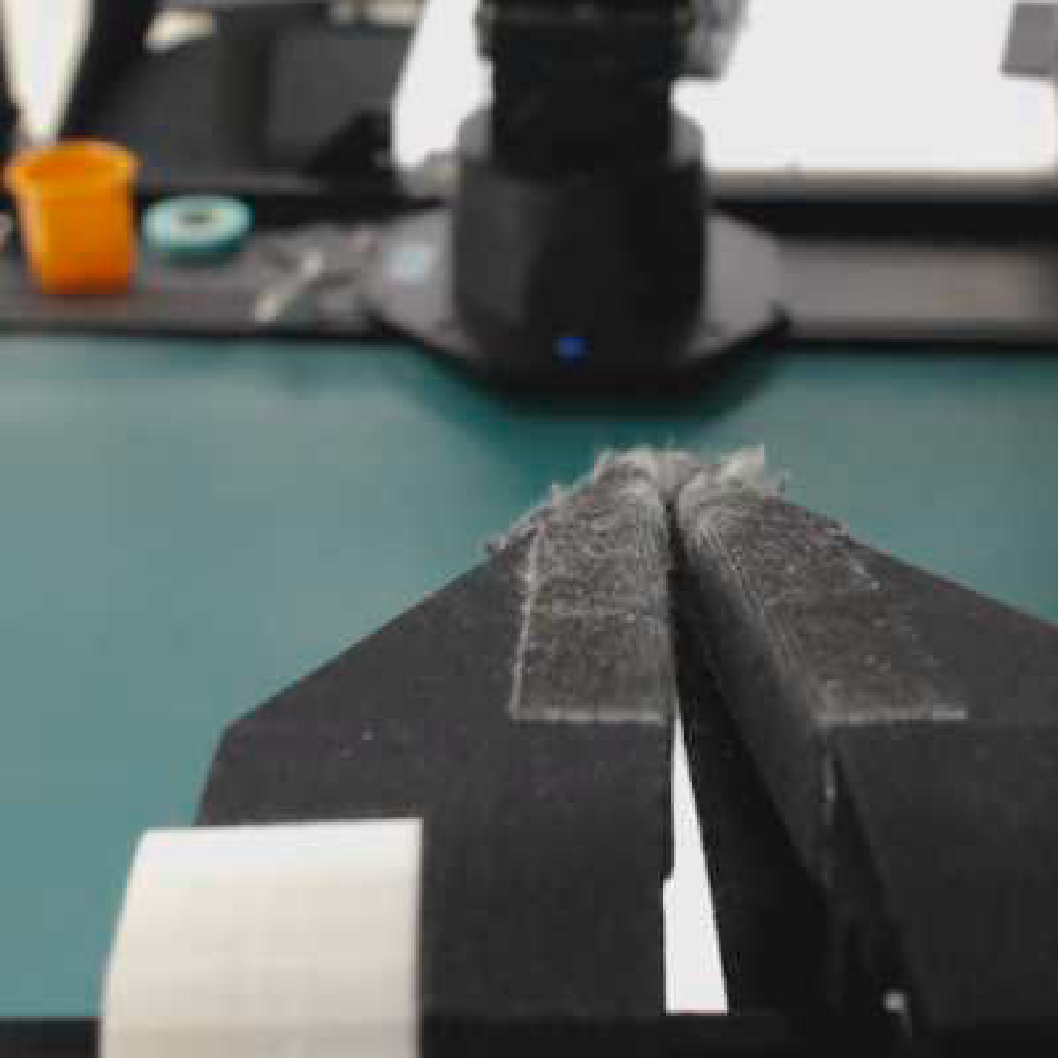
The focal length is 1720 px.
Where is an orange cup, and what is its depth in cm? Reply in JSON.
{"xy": [75, 213], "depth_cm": 85.9}
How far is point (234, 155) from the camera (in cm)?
150.0
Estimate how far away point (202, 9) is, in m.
1.673
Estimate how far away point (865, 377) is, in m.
0.836
